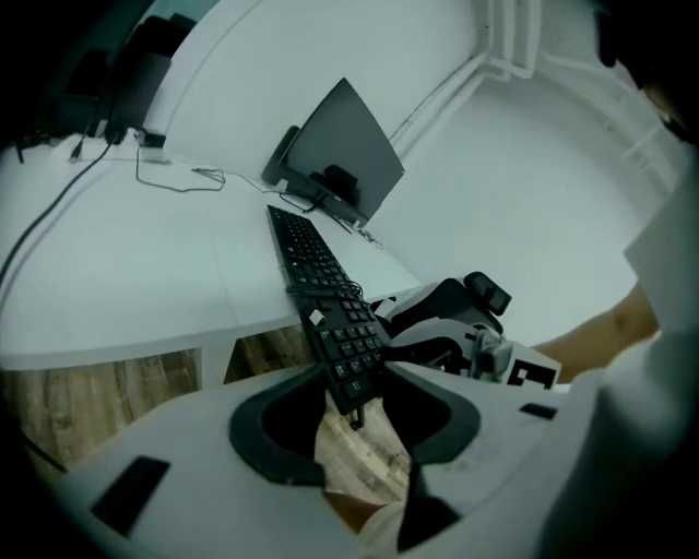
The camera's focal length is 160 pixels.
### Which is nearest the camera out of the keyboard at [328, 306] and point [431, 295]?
That's the keyboard at [328, 306].

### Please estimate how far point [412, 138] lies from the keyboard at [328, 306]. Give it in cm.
Roughly 138.3 centimeters in a straight line.

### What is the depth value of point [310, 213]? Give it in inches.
About 25.5 inches.

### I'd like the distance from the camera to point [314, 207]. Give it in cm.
67.3 centimeters or so.

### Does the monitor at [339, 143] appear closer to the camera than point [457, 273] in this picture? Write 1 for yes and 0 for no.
1

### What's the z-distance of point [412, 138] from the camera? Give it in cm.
Close to 94.4 centimeters.

